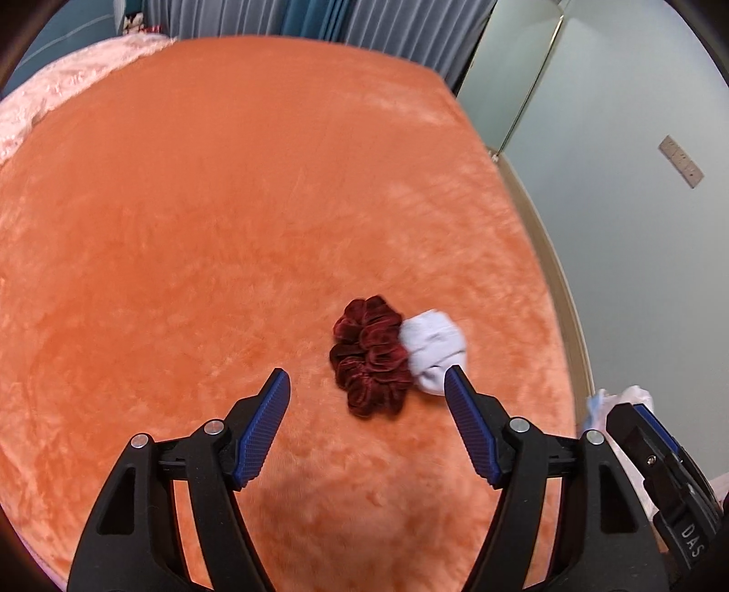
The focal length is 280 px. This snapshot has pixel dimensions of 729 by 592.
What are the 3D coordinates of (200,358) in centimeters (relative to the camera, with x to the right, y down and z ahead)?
(-12.5, 4.7, 18.3)

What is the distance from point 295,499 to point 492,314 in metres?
0.26

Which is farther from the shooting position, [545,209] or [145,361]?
[545,209]

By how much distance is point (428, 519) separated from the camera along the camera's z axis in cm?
16.1

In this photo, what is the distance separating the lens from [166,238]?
0.23 meters

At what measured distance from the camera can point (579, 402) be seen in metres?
0.85

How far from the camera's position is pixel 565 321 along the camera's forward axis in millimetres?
1041

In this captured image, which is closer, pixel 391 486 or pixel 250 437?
pixel 250 437

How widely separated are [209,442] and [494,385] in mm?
243

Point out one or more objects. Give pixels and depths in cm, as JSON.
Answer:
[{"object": "orange bed cover", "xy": [228, 205], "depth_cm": 26.5}, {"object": "dark red velvet scrunchie", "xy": [369, 355], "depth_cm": 18.6}, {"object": "balled white sock", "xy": [433, 349], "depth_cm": 19.8}]

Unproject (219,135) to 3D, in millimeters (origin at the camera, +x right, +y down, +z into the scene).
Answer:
(-221, -243, 330)

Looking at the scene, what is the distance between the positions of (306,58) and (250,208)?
779 mm

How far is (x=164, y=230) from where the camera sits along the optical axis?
22.8cm

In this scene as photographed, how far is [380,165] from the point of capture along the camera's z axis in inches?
14.50

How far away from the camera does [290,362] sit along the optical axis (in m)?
0.20

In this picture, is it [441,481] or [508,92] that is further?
[508,92]

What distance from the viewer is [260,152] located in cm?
32.5

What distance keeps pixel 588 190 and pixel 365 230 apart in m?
1.34
